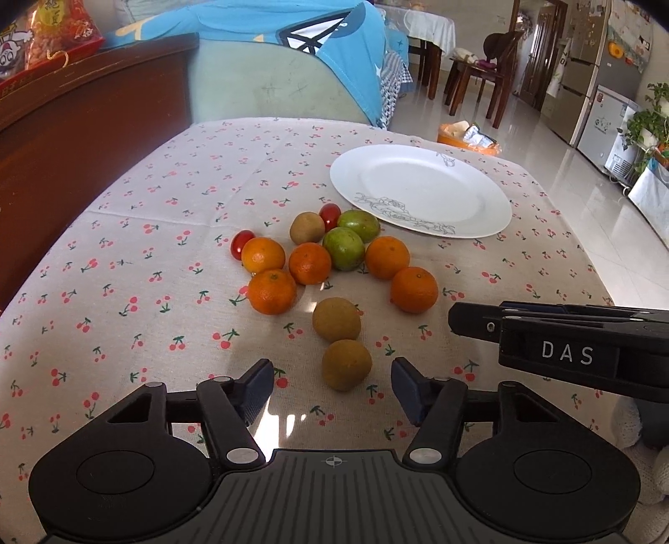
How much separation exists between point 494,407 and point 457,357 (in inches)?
4.27

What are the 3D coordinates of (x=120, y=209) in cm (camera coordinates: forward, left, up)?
(26.2, 22.5, 8.5)

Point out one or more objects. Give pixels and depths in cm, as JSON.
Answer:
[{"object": "white plate", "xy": [420, 191], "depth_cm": 32.2}, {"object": "cherry-print tablecloth", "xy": [126, 260], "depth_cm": 22.0}]

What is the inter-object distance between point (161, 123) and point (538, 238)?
0.53m

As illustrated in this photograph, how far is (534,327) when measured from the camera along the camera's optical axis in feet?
0.30

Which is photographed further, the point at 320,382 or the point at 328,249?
the point at 328,249

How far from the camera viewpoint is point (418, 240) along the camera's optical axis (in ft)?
0.86

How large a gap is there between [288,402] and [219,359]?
50 millimetres

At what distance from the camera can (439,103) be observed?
2034 mm

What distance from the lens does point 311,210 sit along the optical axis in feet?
0.94

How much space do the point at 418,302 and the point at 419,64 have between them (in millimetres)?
3830

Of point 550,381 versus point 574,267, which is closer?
point 550,381

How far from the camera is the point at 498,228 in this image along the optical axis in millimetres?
267

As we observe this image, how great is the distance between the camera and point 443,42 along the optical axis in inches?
67.03

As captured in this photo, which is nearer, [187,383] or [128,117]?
[187,383]

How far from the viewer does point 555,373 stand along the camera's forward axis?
0.276 ft

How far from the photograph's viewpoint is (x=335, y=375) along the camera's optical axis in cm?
16.0

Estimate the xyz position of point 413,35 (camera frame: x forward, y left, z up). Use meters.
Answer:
(1.713, -0.588, 1.913)
